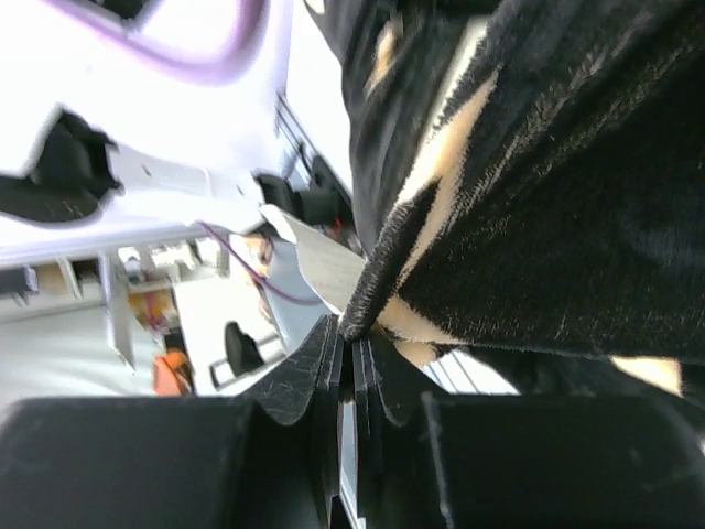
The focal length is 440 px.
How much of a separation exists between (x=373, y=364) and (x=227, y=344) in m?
2.293

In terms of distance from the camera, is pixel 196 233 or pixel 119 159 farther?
pixel 196 233

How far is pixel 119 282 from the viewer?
101.0cm

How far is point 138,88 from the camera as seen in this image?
2.340ft

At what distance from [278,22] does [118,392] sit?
8.156ft

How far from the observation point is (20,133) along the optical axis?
0.321 metres

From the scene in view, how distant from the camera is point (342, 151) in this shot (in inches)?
24.37

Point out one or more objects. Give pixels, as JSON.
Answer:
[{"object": "hem", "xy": [380, 281]}]

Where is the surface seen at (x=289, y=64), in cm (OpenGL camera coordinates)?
(-10.7, 34.8, -75.7)

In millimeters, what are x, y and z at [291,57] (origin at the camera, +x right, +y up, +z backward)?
(-102, 355, -746)

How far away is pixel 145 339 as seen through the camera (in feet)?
9.031

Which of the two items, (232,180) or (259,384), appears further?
(232,180)

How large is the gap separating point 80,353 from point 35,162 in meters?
2.701

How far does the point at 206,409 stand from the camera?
0.033 m

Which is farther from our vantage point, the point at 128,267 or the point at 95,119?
the point at 128,267

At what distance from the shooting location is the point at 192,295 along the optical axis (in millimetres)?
2755

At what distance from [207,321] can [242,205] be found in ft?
7.244

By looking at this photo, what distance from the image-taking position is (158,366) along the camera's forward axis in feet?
8.330
